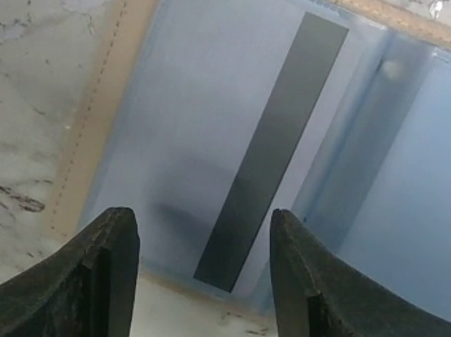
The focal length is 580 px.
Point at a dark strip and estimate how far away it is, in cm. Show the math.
Pixel: (310, 61)
Edge pixels: (212, 284), (327, 21)
Size in the image = √((327 − 212)² + (284 − 21)²) = 287 px
Actual size ≈ 8.5 cm
Distance = focal length × actual size ÷ size in the image = 580 × 8.5 ÷ 287 = 17.2 cm
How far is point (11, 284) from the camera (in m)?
0.094
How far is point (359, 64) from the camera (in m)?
0.158
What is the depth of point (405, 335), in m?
0.069
